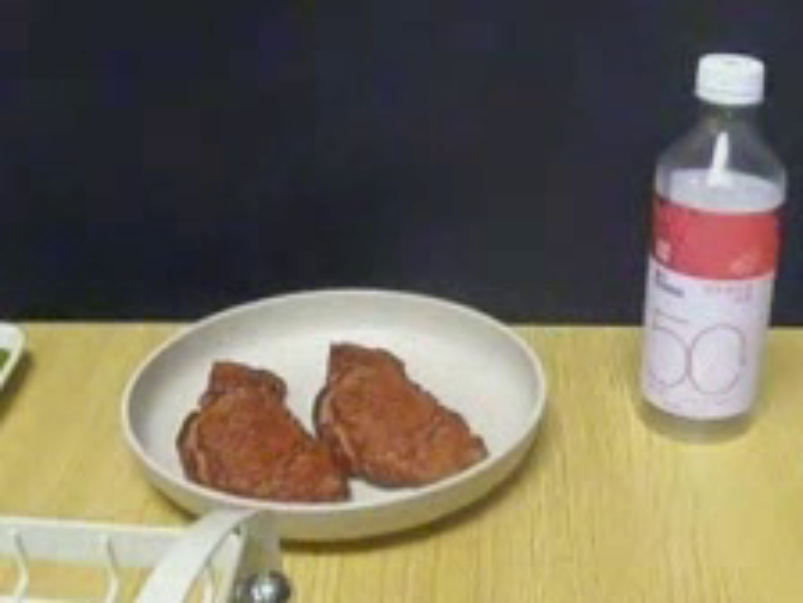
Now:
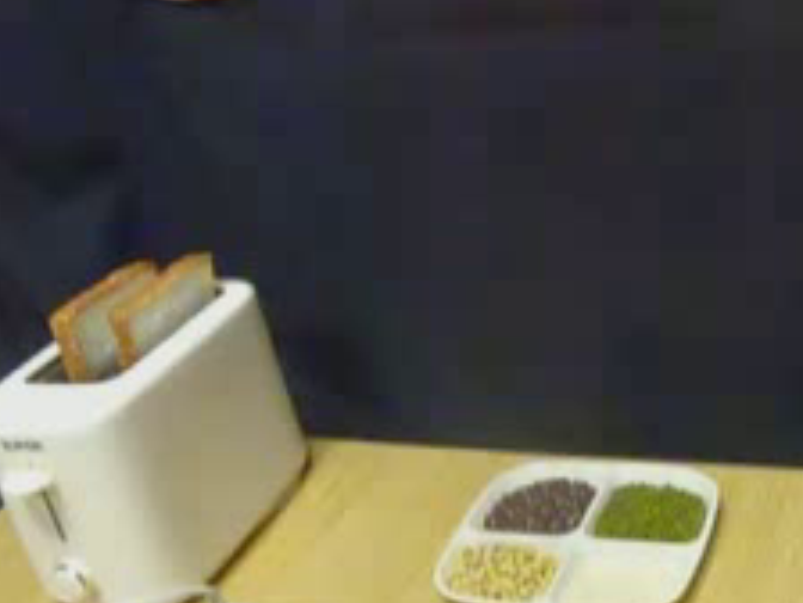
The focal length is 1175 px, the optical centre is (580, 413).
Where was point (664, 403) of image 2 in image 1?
[5, 264]
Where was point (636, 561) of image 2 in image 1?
out of view
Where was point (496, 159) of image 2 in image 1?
out of view
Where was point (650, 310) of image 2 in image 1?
out of view
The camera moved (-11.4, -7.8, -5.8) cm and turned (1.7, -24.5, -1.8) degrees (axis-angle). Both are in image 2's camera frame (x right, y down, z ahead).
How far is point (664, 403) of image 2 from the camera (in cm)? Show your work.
Same point in image 1: (5, 264)
Lens distortion: too large to triangulate
Depth ≈ 84.9 cm
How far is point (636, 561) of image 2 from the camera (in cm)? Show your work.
Same point in image 1: out of view, so can't triangulate
Depth ≈ 63.0 cm
